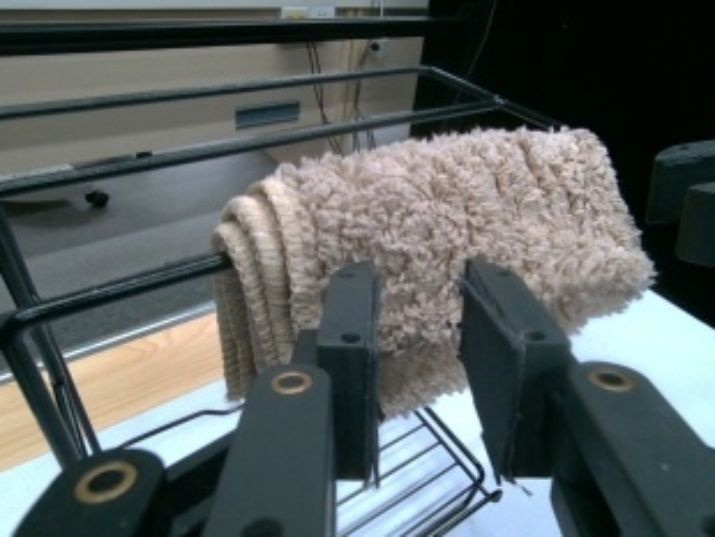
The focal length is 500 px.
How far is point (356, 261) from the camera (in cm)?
11.1
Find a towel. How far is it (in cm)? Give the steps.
Pixel: (432, 215)
Endpoints: (409, 139), (451, 394)
Apparent size = √((451 − 409)² + (394 − 139)²) = 258 px
Real size ≈ 7.1 cm
Depth = focal length × real size ÷ apparent size = 500 × 7.1 ÷ 258 = 13.8 cm
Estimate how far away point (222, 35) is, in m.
0.955
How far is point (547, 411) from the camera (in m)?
0.076
